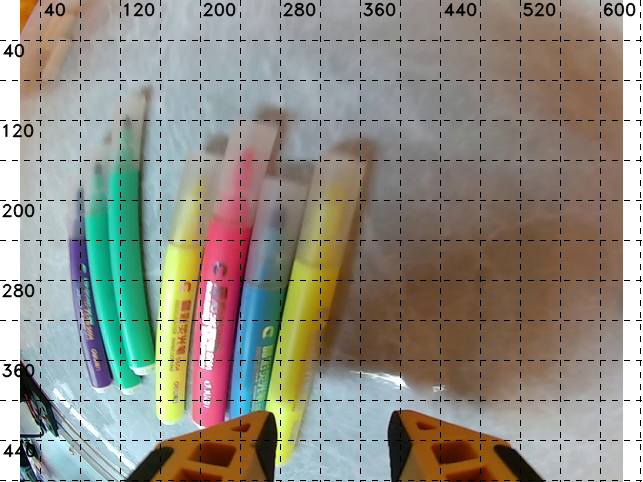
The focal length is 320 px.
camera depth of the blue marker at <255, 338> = 108 millimeters
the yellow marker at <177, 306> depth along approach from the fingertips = 36 millimeters
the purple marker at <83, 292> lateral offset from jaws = left: 136 millimeters
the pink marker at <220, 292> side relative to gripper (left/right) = left
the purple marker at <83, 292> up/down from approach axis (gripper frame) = up: 6 millimeters
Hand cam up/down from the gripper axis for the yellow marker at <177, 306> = up
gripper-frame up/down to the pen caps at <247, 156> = up: 68 millimeters
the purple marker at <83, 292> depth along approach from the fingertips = 54 millimeters
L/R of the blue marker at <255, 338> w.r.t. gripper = left
